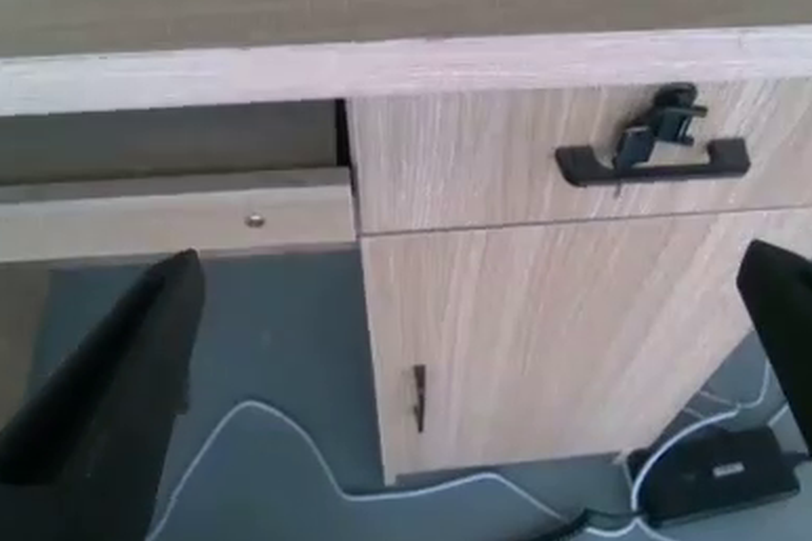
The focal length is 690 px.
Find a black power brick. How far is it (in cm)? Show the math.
Position in the image: (714, 481)
Endpoints: (708, 427), (724, 507)
Span in the image = √((724 - 708)² + (507 - 427)²) = 82 px
Actual span ≈ 11.4 cm
Distance = focal length × actual span / span in the image = 690 × 11.4 / 82 = 95.9 cm
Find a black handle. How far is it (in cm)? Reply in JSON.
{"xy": [686, 171], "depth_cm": 37.4}
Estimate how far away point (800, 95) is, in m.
0.36
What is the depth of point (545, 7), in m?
0.30
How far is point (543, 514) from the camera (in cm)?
94.9
